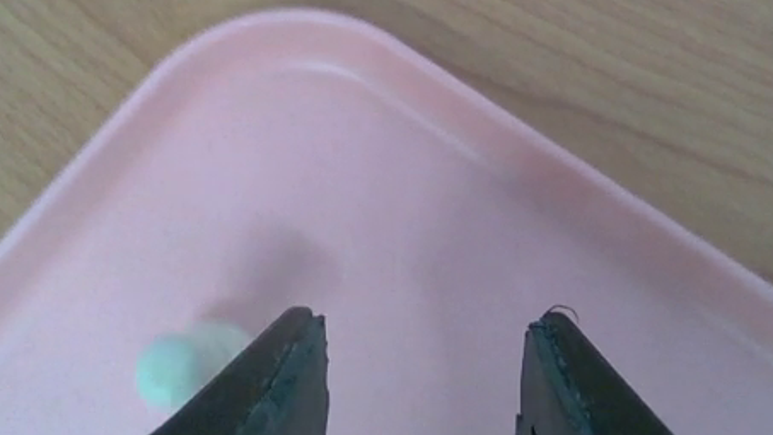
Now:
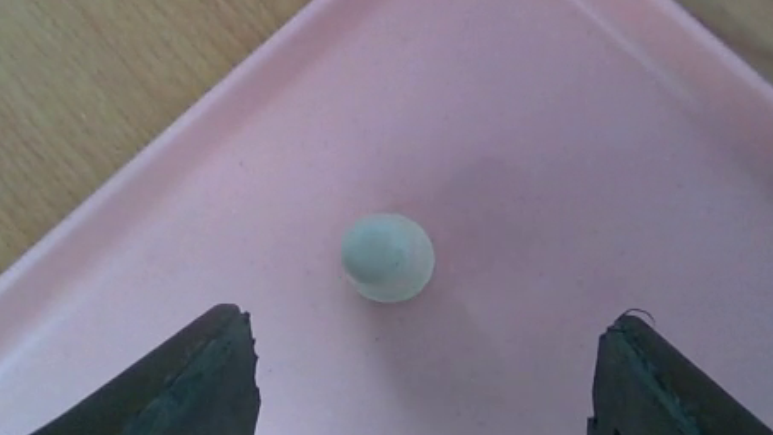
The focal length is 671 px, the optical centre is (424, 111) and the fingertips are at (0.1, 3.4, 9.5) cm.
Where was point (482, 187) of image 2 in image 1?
[297, 277]
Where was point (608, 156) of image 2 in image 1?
[418, 228]
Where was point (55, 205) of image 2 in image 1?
out of view
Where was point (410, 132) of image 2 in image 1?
[220, 235]
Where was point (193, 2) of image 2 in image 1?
out of view
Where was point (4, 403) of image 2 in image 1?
out of view
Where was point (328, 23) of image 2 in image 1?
[124, 143]
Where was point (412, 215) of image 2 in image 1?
[227, 318]
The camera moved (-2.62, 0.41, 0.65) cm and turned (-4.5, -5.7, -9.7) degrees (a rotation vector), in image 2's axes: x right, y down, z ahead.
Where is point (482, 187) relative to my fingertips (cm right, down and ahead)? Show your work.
Match in image 1: (297, 277)
Lens distortion: small
With the camera's turn undone = (297, 277) rotated by (4.5, 5.7, 9.7) degrees = (345, 203)
Shift in x = 345 - 482 = -137 px
Pixels from centre = 345 - 424 = -79 px
Depth = (focal length * move right - pixels from centre * move ahead) / shift = (671 * (-2.62) - (-79) * 0.65) / (-137) = (-1758.02 - (-51.35)) / (-137) = -1706.67 / (-137) = 12.5 cm
Right of the camera = (x - centre x) * depth / focal length = (482 - 424) * 12.5 / 671 = 1.1 cm
Down from the camera = (y - centre y) * depth / focal length = (187 - 111) * 12.5 / 671 = 1.4 cm
From the fingertips = (right, down, depth) - fingertips = (1.1, 1.4, 12.5) - (0.1, 3.4, 9.5) = (1.0, -2.0, 3.0) cm
Between the fingers? no
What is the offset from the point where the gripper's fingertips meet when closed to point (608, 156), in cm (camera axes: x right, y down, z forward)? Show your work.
Match in image 1: (418, 228)
Lens distortion: small
With the camera's turn undone = (418, 228) rotated by (4.5, 5.7, 9.7) degrees = (469, 178)
Shift in x = 469 - 608 = -139 px
Pixels from centre = 469 - 424 = 45 px
Depth = (focal length * move right - pixels from centre * move ahead) / shift = (671 * (-2.62) - 45 * 0.65) / (-139) = (-1758.02 - 29.25) / (-139) = -1787.27 / (-139) = 12.9 cm
Right of the camera = (x - centre x) * depth / focal length = (608 - 424) * 12.9 / 671 = 3.5 cm
Down from the camera = (y - centre y) * depth / focal length = (156 - 111) * 12.9 / 671 = 0.9 cm
From the fingertips = (right, down, depth) - fingertips = (3.5, 0.9, 12.9) - (0.1, 3.4, 9.5) = (3.4, -2.5, 3.4) cm
Between the fingers? no
